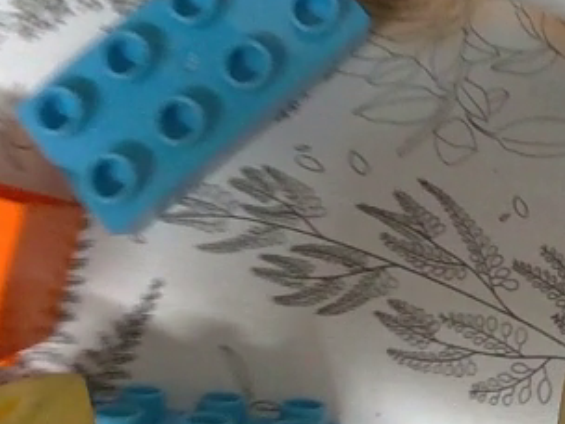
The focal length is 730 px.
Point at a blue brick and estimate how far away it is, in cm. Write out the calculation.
Location: (153, 105)
Opposite edges: (142, 6), (247, 136)
Apparent span = sqrt((247 - 142)^2 + (136 - 6)^2) = 167 px
Physical span: about 3.2 cm
Depth = focal length * physical span / apparent span = 730 * 3.2 / 167 = 14.0 cm
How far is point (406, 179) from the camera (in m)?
0.152
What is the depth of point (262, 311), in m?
0.150
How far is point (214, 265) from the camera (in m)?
0.151
